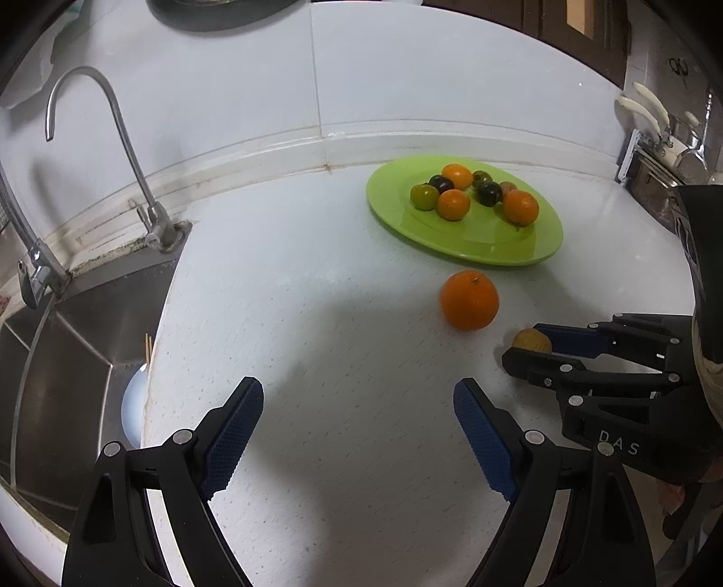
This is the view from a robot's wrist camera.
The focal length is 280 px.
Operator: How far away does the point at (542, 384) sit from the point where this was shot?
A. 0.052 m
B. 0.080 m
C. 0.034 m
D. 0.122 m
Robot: D.
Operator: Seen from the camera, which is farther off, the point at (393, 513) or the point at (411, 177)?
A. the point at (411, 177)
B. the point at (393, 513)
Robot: A.
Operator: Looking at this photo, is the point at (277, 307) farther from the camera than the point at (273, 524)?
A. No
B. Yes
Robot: B.
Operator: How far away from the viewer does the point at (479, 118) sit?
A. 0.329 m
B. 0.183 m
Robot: A.
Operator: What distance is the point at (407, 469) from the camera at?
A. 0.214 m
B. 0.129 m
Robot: B.
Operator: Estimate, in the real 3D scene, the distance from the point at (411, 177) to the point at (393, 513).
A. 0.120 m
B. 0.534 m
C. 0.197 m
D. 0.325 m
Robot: D.
